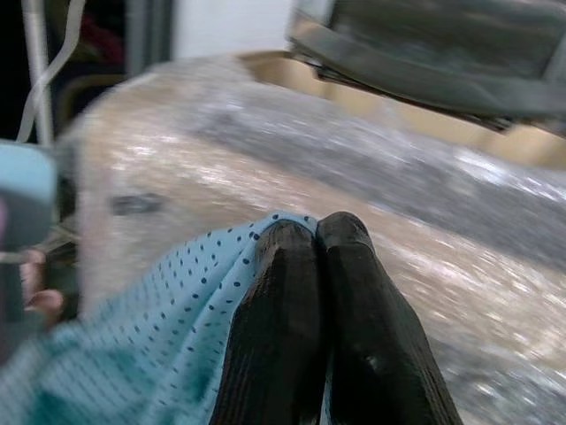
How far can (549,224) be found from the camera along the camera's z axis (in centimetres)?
21.4

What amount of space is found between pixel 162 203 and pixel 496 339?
0.239 metres

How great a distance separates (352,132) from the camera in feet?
0.854

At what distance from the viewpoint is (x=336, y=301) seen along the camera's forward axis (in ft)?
0.213

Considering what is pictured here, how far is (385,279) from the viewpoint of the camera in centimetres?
6.9

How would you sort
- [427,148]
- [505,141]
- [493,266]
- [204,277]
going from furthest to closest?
[505,141] → [427,148] → [493,266] → [204,277]

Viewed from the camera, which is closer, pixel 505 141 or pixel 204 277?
pixel 204 277

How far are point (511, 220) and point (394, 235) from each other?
0.072m

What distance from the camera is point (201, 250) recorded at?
0.368 feet

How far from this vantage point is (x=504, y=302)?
0.197 meters

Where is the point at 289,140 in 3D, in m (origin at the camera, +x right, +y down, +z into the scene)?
(0.004, -0.048, 0.254)

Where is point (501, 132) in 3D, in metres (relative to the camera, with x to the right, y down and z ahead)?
(0.309, -0.107, 0.504)

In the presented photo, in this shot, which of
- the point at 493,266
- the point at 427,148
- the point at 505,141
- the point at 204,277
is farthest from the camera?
the point at 505,141

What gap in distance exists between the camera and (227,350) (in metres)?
0.062

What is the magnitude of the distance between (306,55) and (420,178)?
0.401 metres

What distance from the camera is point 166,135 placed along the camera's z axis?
26.1cm

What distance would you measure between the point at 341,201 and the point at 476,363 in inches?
4.83

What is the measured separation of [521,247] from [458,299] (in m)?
0.047

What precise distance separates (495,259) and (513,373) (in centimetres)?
6.6

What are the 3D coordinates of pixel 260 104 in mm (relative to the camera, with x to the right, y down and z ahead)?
(-18, -80, 279)

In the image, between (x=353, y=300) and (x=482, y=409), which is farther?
(x=482, y=409)

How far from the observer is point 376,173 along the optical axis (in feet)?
0.779

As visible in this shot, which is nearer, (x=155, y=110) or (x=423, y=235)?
(x=423, y=235)
